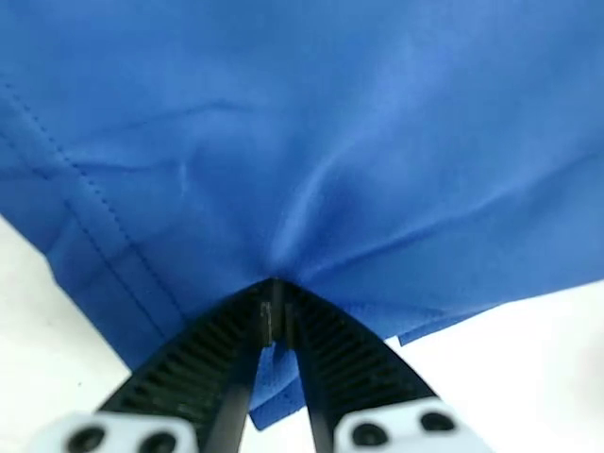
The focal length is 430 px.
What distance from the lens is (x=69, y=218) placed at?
0.111 meters

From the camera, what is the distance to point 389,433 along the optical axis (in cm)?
7.3

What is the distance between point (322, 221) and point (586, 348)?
9.1 centimetres

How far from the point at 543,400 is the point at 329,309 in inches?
3.39

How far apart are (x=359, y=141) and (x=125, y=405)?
84mm

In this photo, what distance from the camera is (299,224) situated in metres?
0.123

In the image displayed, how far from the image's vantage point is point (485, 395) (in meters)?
0.139

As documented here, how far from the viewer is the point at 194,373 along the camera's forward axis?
9.0cm

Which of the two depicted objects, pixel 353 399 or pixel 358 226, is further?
pixel 358 226

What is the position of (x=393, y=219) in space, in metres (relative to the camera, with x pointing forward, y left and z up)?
(0.127, -0.027, 0.002)

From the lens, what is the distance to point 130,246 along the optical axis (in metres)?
0.116

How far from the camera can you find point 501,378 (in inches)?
5.36

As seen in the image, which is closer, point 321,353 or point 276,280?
point 321,353

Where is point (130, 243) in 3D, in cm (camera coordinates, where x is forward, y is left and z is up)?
(11.6, 4.6, -0.5)

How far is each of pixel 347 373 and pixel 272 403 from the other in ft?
0.194

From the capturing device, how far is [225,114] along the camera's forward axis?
0.109 m

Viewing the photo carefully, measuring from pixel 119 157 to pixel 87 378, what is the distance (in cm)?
6.8

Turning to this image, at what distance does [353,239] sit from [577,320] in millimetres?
69

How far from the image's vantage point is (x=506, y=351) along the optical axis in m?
0.130

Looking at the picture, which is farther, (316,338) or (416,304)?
(416,304)

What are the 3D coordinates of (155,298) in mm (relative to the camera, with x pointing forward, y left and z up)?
(120, 41, -20)
